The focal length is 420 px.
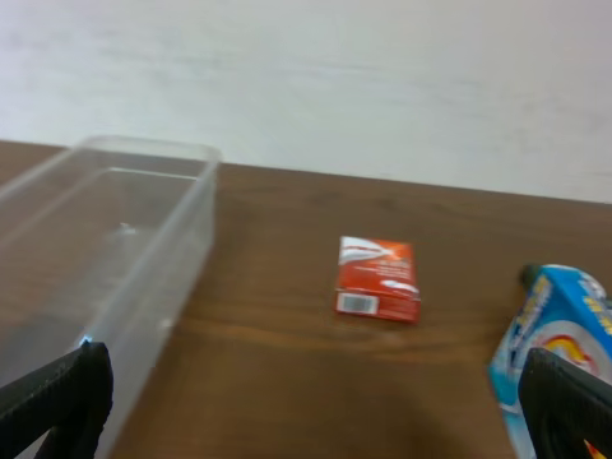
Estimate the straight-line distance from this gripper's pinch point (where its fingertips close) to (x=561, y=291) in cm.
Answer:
21.4

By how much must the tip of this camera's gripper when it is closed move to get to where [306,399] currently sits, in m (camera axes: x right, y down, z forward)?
(-0.001, 0.083, 0.190)

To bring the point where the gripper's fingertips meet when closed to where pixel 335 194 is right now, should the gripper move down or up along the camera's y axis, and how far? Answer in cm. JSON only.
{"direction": "up", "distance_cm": 8.2}

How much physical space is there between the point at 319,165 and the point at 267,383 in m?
0.372

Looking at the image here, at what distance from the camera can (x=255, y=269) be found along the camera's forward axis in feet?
1.331

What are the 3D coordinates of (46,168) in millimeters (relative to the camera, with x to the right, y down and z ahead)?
(-205, -48, 330)

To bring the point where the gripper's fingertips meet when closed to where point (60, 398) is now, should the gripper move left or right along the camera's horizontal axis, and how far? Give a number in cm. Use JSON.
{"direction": "left", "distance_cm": 4.8}

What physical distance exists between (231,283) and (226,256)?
43mm

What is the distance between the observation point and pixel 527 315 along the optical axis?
277 millimetres

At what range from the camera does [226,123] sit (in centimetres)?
58.0

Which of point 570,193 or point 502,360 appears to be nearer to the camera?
point 502,360

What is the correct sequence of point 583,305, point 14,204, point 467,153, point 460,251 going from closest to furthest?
1. point 583,305
2. point 14,204
3. point 460,251
4. point 467,153

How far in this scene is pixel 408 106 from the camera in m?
0.547

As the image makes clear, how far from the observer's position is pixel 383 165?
1.951 ft

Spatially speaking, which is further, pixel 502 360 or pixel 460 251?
pixel 460 251

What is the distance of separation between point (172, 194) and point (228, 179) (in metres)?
0.163

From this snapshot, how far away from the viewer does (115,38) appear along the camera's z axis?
0.532 metres

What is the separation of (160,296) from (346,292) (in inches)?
5.74

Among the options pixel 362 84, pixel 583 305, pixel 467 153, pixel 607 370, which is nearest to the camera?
pixel 607 370

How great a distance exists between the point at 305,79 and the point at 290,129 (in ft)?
0.233

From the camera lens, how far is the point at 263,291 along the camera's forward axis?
14.97 inches

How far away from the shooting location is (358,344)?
0.332 m

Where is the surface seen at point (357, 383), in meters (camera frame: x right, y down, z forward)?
(0.038, 0.112, 0.300)

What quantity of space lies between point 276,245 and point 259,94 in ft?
0.747

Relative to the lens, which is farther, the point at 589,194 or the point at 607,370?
the point at 589,194

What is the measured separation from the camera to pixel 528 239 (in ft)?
1.660

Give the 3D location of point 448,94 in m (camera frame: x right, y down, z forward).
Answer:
(0.187, -0.176, 0.536)
